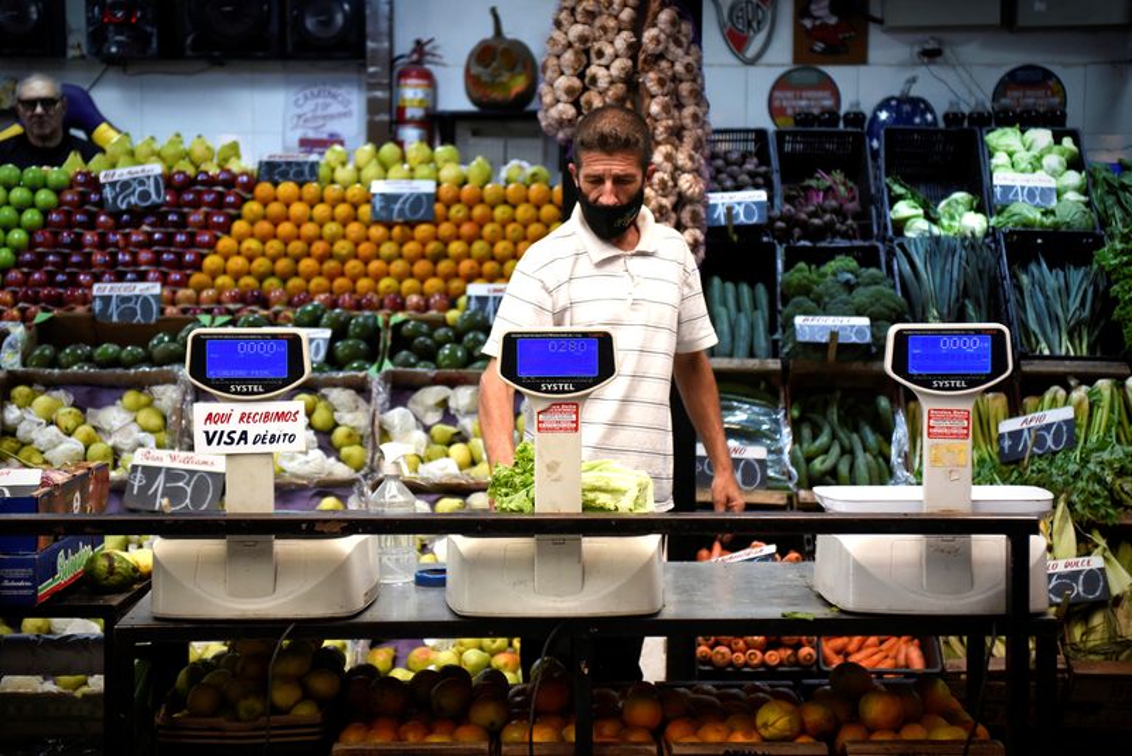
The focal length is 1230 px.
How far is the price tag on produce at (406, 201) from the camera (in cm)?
611.3
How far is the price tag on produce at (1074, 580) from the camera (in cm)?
431.6
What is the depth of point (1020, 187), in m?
5.887
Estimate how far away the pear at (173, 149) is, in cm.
649.6
